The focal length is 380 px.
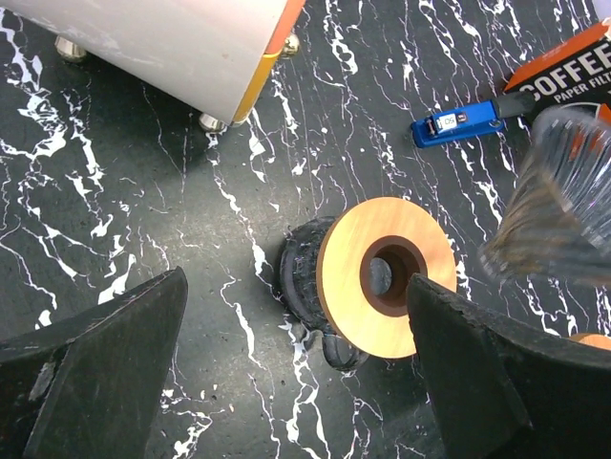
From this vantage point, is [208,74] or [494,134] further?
[494,134]

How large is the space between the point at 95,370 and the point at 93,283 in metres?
0.25

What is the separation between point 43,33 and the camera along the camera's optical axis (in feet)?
1.02

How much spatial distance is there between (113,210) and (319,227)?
17.6 cm

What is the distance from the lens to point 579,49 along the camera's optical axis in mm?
423

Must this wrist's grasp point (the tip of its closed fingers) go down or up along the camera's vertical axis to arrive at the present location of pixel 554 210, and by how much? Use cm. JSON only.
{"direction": "up", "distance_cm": 2.8}

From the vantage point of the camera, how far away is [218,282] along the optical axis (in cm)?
33.8

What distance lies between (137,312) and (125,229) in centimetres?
23.3

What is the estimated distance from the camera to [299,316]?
34.4 centimetres

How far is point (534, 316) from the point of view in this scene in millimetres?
484

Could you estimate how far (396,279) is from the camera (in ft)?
0.99

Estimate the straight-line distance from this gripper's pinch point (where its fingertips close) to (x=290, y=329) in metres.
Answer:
0.22

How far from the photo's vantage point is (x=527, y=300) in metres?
0.48

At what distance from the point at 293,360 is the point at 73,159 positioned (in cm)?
26.2

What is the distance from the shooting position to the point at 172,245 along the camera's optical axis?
327 millimetres

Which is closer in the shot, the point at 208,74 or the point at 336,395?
the point at 208,74

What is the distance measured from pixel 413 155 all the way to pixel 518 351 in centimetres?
40.0

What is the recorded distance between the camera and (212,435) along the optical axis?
31.9 centimetres

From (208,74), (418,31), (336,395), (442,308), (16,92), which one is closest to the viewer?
(442,308)

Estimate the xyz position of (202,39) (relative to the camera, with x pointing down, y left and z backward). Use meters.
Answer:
(-0.098, 0.049, -0.189)

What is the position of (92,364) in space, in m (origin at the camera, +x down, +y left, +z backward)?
(0.030, 0.046, -0.083)

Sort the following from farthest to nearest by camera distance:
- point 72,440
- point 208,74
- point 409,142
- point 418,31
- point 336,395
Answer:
point 418,31, point 409,142, point 336,395, point 208,74, point 72,440

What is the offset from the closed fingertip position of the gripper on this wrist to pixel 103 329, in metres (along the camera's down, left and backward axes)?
(0.004, 0.044, 0.062)

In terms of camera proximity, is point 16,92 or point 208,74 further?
point 16,92

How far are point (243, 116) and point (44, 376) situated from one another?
0.714 feet

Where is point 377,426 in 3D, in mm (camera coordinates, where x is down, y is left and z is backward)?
(198, -81, -379)

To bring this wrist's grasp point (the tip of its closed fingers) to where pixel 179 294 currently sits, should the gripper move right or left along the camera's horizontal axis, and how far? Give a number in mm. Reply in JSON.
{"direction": "left", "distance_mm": 43}
